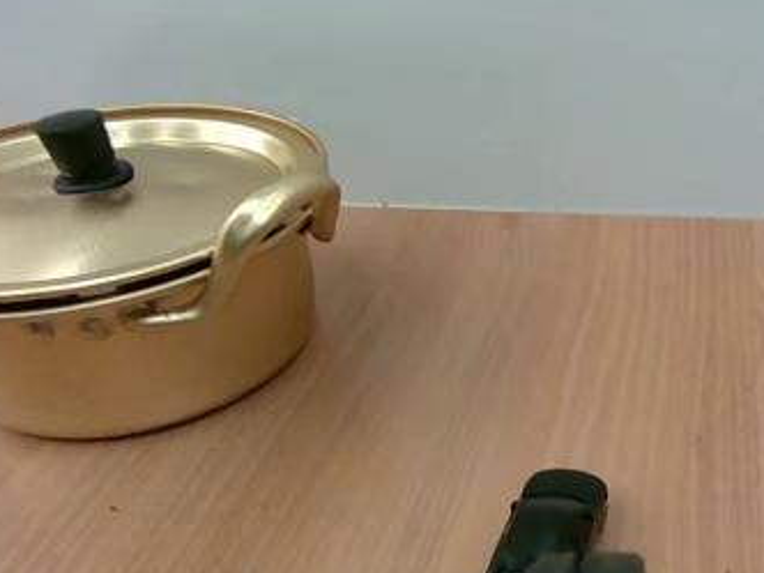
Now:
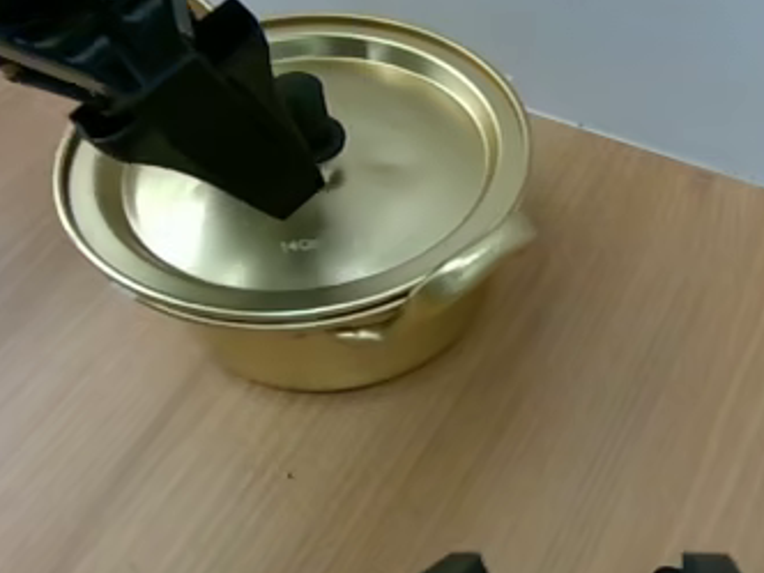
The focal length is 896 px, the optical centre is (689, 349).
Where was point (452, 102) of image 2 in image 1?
[241, 150]
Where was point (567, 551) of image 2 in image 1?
[436, 499]
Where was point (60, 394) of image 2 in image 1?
out of view
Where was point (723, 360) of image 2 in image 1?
[562, 330]
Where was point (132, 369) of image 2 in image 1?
out of view
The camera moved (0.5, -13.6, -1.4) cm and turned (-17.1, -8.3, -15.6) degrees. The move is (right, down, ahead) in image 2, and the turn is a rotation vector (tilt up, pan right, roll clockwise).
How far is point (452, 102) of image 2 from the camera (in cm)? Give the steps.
In image 1: (241, 150)
Lens distortion: small
Without the rotation = (241, 150) rotated by (17.1, 8.3, 15.6) degrees = (455, -247)
Parallax in y = -247 - 102 = -349 px
Pixels from centre = -247 - 349 = -596 px
Depth = (focal length * move down - pixels from centre * move ahead) / parallax = (896 * (-13.6) - (-596) * (-1.4)) / (-349) = (-12185.6 - 834.4) / (-349) = -13020 / (-349) = 37.3 cm
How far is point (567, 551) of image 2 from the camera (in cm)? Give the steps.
In image 1: (436, 499)
Lens distortion: small
Without the rotation = (436, 499) rotated by (17.1, 8.3, 15.6) degrees = (576, 177)
Parallax in y = 177 - 551 = -374 px
Pixels from centre = 177 - 349 = -172 px
Depth = (focal length * move down - pixels from centre * move ahead) / parallax = (896 * (-13.6) - (-172) * (-1.4)) / (-374) = (-12185.6 - 240.8) / (-374) = -12426.4 / (-374) = 33.2 cm
